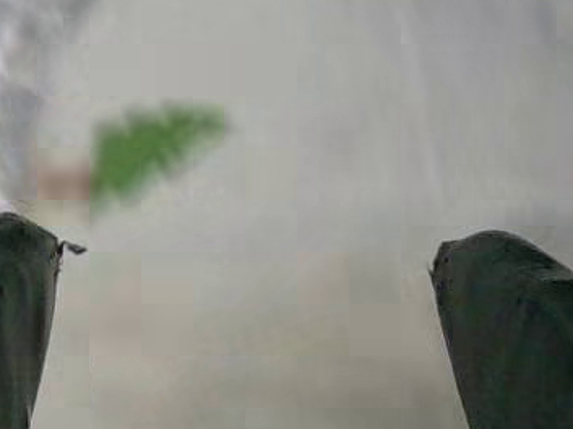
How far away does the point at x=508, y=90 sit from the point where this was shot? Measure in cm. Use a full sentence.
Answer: The point at x=508, y=90 has a depth from the camera of 18.5 centimetres.
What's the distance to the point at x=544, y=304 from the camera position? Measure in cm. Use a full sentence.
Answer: Seen from the camera, the point at x=544, y=304 lies at a depth of 7.9 centimetres.
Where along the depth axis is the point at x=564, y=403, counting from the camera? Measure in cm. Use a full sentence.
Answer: The camera is separated from the point at x=564, y=403 by 7.3 centimetres.
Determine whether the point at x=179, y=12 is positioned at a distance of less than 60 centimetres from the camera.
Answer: yes
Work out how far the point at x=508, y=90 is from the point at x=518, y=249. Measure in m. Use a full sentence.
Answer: Measured in 3D, the distance from the point at x=508, y=90 to the point at x=518, y=249 is 0.100 metres.
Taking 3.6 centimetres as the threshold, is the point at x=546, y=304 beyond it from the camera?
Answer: yes
